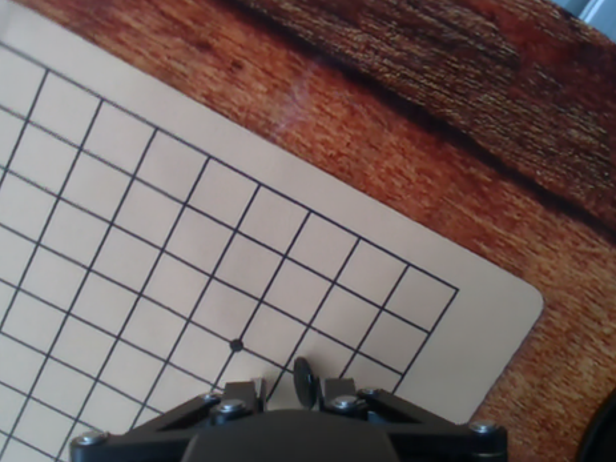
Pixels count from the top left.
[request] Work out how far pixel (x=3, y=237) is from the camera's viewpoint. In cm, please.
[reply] Depth: 25.4cm.
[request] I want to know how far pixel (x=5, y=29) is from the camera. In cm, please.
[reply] Its depth is about 23.4cm.
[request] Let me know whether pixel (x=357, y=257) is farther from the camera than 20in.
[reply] No.
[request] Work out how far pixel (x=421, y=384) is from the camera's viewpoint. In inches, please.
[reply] 10.5in from the camera.
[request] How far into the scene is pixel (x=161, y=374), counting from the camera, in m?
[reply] Depth: 0.268m.
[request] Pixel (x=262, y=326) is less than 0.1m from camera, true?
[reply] No.
